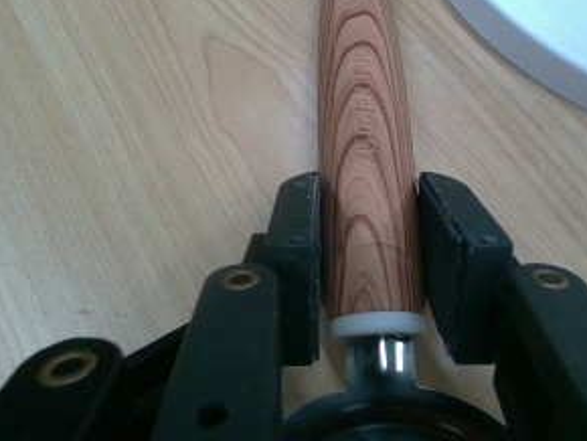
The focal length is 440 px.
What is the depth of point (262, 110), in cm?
12.7
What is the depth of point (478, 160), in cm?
12.1
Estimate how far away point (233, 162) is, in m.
0.121
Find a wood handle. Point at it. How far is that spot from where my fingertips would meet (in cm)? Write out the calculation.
Where the fingertips would meet: pixel (379, 223), depth ≈ 11.2 cm
Wood handle: pixel (365, 132), depth ≈ 9.4 cm
Forward = object depth − fingertip depth = 9.4 − 11.2 = -1.8 cm
Right of the fingertips ≈ -0.5 cm
Down from the fingertips ≈ -2.1 cm
Total distance = √(forward² + right² + down²) = √((-1.8)² + (-0.5)² + (-2.1)²) = 2.8 cm
